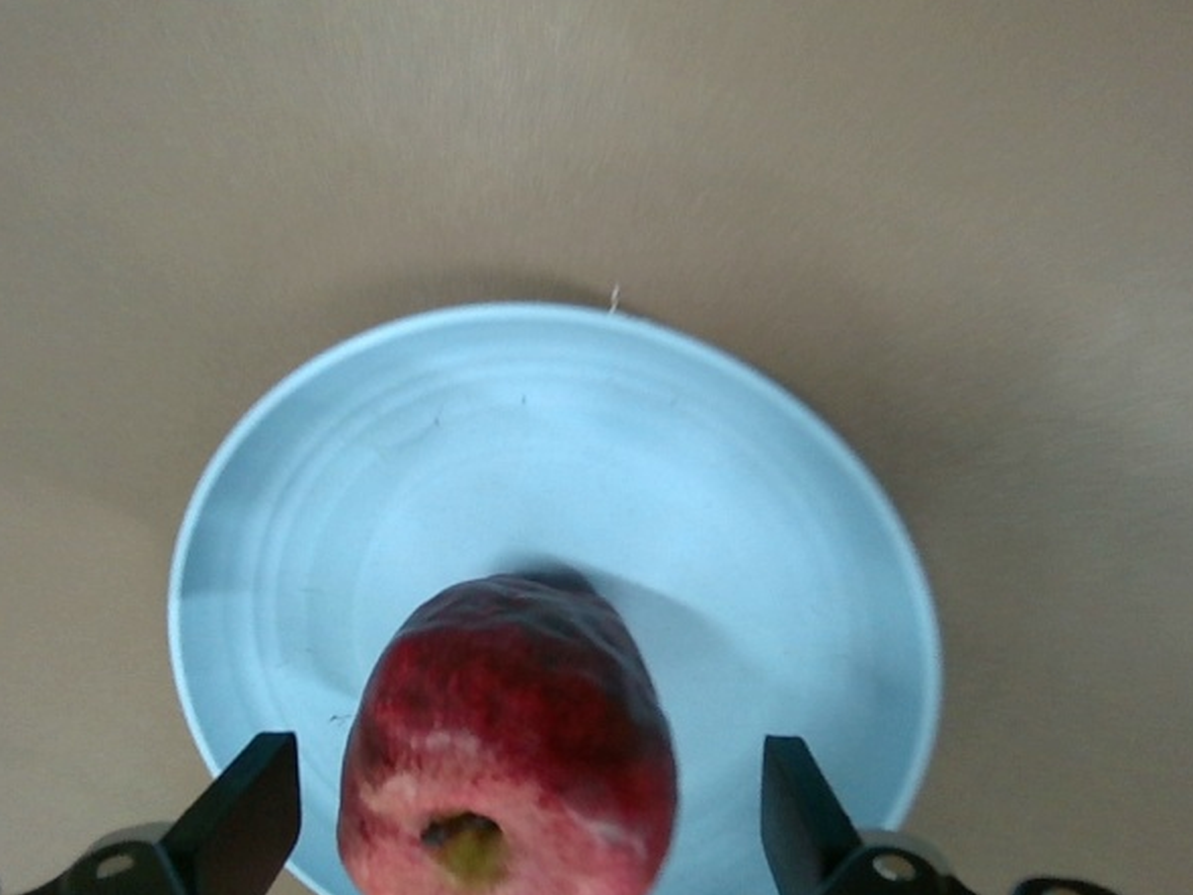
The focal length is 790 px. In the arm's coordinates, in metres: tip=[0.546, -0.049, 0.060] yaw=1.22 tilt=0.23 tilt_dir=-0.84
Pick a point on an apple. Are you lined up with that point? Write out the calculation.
Apple: at (507, 794)
Going straight down, the gripper lands at: (530, 781)
Gap right in the image ≈ 0.000 m
Gap up in the image ≈ 0.014 m
Image right, in the arm's axes = (cos(yaw), sin(yaw)) = (cos(1.22), sin(1.22)) = (0.344, 0.939)
Image up, in the arm's axes = (-sin(yaw), cos(yaw)) = (-0.939, 0.344)
Move = gap right · image right + gap up · image up = 0.000 · (0.344, 0.939) + 0.014 · (-0.939, 0.344) = (-0.013, 0.005) m
Goal = tip + move = (0.546, -0.049) + (-0.013, 0.005) = (0.533, -0.044) m
Distance to move = √((-0.013)² + 0.005²) = 0.014 m
Lined up (within 0.02 m)? 0.014 < 0.02, so yes
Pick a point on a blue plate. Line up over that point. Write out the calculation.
Blue plate: at (462, 444)
Going straight down, the gripper lands at: (530, 781)
Gap right in the image ≈ -0.024 m
Gap up in the image ≈ 0.059 m
Image right, in the arm's axes = (cos(yaw), sin(yaw)) = (cos(1.22), sin(1.22)) = (0.344, 0.939)
Image up, in the arm's axes = (-sin(yaw), cos(yaw)) = (-0.939, 0.344)
Move = gap right · image right + gap up · image up = -0.024 · (0.344, 0.939) + 0.059 · (-0.939, 0.344) = (-0.064, -0.002) m
Goal = tip + move = (0.546, -0.049) + (-0.064, -0.002) = (0.482, -0.051) m
Distance to move = √((-0.064)² + (-0.002)²) = 0.064 m
Lined up already (within 0.02 m)? 0.064 ≥ 0.02, so no
